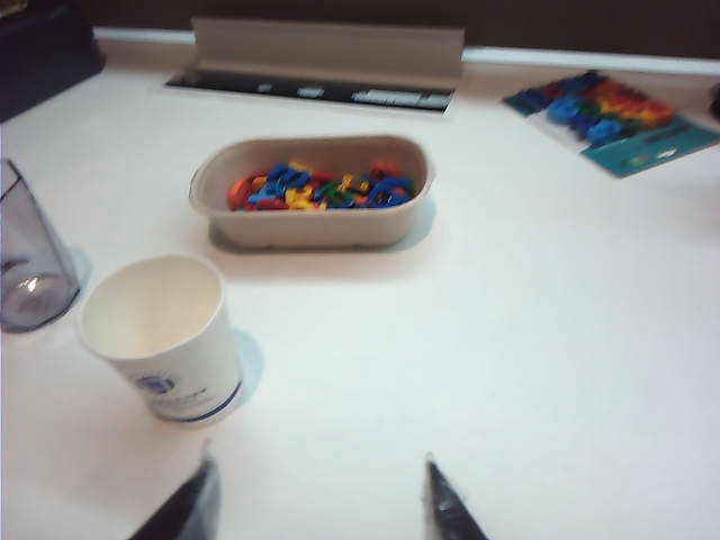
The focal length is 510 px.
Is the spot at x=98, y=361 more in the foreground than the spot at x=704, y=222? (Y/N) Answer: Y
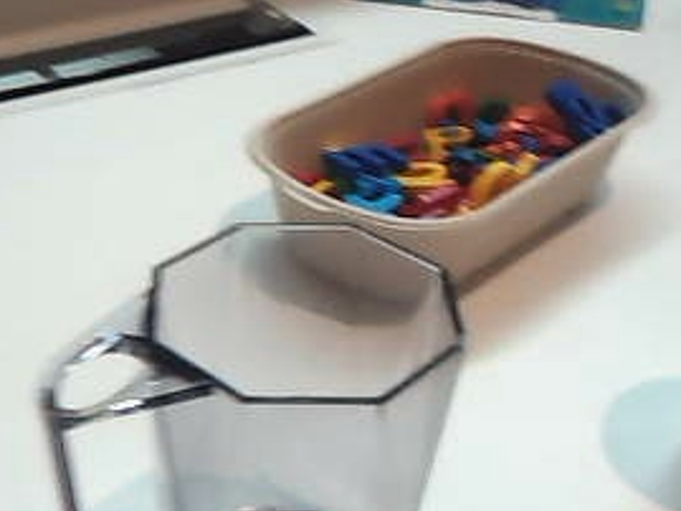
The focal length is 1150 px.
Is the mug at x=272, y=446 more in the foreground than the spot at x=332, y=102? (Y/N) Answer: Y
